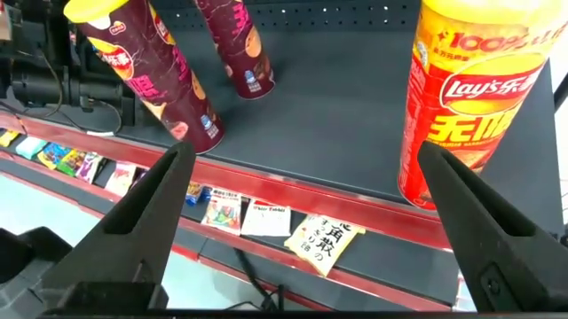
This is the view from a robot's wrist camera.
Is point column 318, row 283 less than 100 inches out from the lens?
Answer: yes
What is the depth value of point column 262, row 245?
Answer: The camera is 74.5 centimetres from point column 262, row 245.
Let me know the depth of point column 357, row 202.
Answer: Its depth is about 31.0 centimetres.
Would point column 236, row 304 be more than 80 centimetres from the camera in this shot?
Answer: yes
